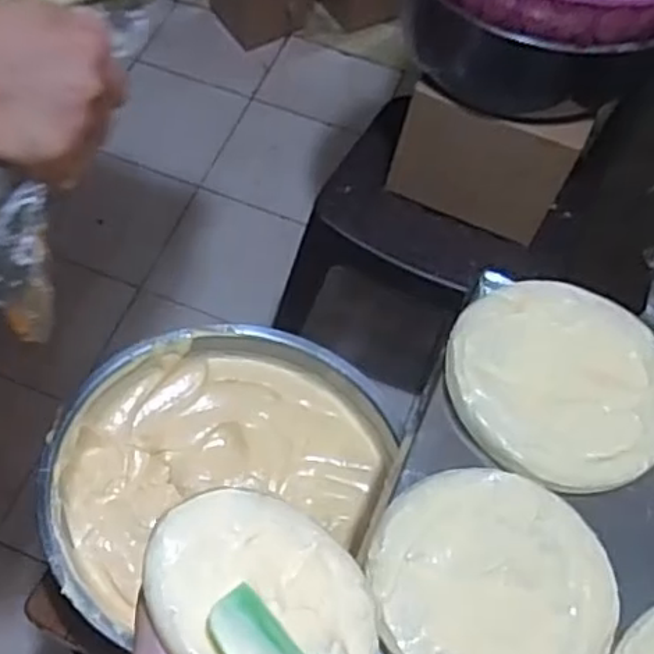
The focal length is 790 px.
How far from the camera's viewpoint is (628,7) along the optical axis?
979 mm

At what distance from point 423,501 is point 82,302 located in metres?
1.236

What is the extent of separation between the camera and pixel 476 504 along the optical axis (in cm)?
64.3

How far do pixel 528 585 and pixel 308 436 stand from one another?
325 millimetres

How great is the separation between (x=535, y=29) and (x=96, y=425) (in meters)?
0.657

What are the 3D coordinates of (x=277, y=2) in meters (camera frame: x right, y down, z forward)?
(-0.133, -0.726, 2.006)

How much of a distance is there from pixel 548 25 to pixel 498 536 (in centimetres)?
61.6

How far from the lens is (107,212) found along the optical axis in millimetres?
1694

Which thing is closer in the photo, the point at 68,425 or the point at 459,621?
the point at 459,621

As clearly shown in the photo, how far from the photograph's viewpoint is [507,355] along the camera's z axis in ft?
2.385

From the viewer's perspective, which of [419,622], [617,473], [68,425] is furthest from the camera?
[68,425]

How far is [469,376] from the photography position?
715 millimetres

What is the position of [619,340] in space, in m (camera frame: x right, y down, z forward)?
(0.256, 0.020, 0.760)

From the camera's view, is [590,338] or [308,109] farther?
[308,109]

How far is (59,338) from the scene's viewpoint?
5.384 ft

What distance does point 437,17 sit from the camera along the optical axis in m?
1.136

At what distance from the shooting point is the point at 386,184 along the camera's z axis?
1239mm

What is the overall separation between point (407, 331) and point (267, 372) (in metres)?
0.610

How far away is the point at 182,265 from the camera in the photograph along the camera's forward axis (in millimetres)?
1609

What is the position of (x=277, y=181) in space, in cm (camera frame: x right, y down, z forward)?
(-11.7, -29.3, 176.3)

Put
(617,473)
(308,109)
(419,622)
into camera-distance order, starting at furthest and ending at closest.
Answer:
1. (308,109)
2. (617,473)
3. (419,622)

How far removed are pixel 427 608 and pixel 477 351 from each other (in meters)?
0.237
